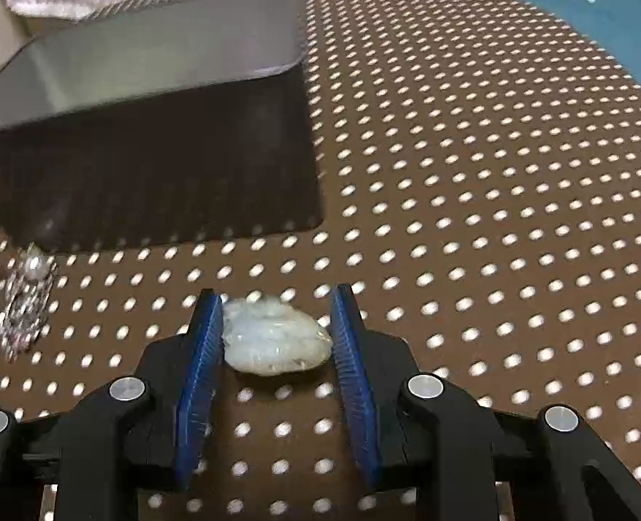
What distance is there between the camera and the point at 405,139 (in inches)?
7.99

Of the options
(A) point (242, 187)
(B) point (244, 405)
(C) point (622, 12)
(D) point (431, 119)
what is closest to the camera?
(B) point (244, 405)

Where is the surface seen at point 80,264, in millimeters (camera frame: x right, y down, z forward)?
(-101, 4, 172)

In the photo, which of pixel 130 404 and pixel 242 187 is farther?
pixel 242 187

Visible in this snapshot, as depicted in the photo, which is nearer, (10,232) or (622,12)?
(10,232)

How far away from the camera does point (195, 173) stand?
14.7 cm

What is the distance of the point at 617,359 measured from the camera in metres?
0.12

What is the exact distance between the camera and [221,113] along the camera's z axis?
0.13 metres

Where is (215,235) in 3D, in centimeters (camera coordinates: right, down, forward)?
(-4.1, -0.9, 17.2)

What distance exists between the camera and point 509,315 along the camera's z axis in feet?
0.47

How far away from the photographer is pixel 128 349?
0.15 meters

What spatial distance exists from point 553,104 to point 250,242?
17.8cm

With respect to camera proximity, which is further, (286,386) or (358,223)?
(358,223)

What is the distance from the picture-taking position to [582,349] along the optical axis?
130 mm

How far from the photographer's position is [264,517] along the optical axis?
11.1 cm

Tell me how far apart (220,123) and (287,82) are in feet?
0.08

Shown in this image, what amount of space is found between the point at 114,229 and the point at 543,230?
169 millimetres

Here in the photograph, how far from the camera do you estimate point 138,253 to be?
17.3 centimetres

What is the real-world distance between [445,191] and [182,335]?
0.12m

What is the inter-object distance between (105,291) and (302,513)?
111 mm

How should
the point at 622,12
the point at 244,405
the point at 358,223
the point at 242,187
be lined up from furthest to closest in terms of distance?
the point at 622,12, the point at 358,223, the point at 242,187, the point at 244,405

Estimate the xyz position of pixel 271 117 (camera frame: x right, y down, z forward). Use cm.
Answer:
(-1.5, -4.3, 13.2)
